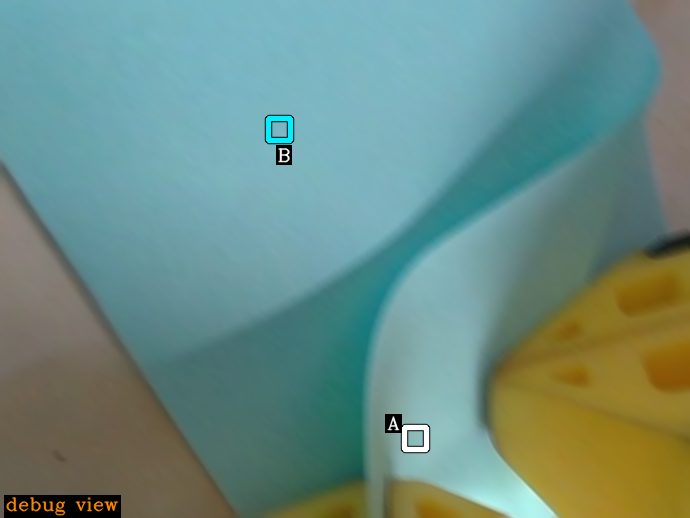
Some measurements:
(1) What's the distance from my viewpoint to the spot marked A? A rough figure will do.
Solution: 0.09 m or so.
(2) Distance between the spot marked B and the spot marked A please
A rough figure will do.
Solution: My estimate is 0.05 m.
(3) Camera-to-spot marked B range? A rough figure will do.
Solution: Somewhere near 0.08 m.
